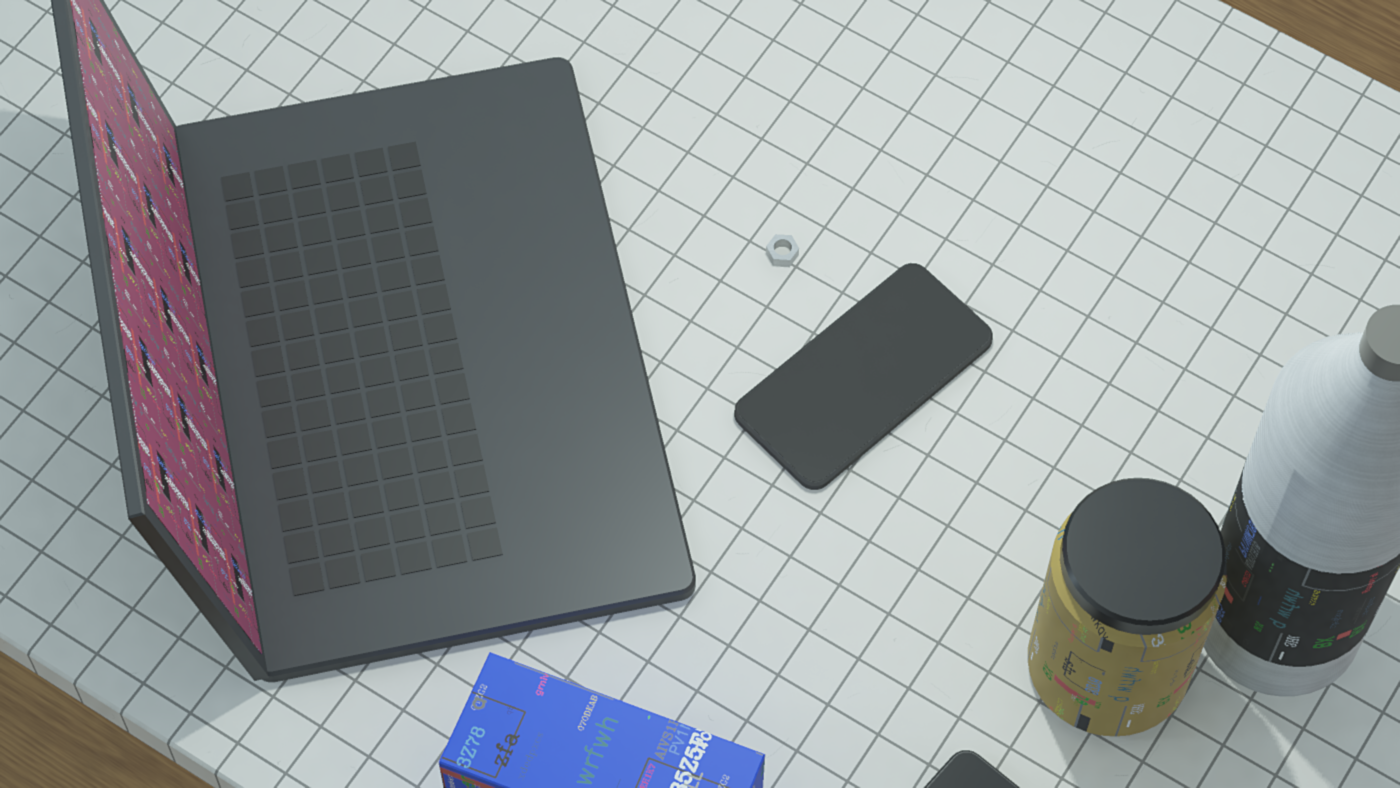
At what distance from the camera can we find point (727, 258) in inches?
67.97

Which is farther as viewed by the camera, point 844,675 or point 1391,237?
point 1391,237

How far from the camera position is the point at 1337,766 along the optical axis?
1.59m

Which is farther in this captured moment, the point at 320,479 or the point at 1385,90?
the point at 1385,90

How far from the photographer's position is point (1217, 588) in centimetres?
148.0

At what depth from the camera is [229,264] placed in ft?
5.61

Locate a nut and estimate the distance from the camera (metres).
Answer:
[782, 242], 1.726 metres

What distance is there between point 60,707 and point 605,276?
81.9 centimetres

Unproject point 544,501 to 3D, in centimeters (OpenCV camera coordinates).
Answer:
(-8.3, 5.7, 164.2)

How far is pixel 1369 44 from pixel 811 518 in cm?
115.3

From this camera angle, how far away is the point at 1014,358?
1.70 meters

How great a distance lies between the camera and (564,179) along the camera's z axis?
1.74 m

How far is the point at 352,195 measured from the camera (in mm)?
1729

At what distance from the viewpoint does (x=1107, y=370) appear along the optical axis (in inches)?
66.72

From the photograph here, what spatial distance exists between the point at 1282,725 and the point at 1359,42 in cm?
115.6

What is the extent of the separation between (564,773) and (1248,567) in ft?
1.15

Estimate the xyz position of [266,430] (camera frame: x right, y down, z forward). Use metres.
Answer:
(-0.233, 0.020, 1.660)

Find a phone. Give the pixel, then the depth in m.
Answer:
(863, 376), 1.683 m
